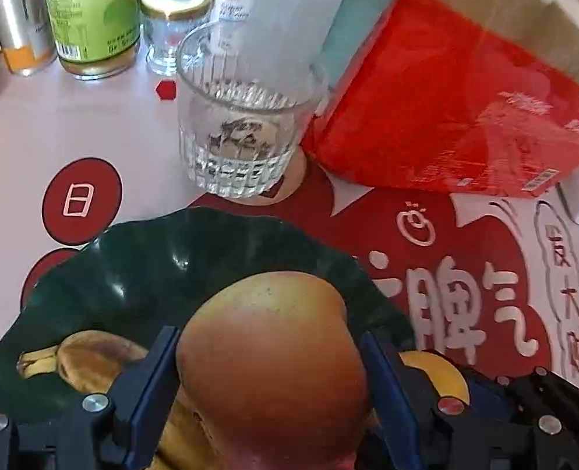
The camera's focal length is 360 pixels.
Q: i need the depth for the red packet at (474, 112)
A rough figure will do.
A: around 18 centimetres
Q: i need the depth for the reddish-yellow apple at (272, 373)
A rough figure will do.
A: around 9 centimetres
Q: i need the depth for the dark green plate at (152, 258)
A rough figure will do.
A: around 18 centimetres
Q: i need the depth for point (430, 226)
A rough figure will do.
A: around 27 centimetres
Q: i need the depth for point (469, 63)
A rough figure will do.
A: around 15 centimetres
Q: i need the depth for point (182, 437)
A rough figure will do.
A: around 13 centimetres
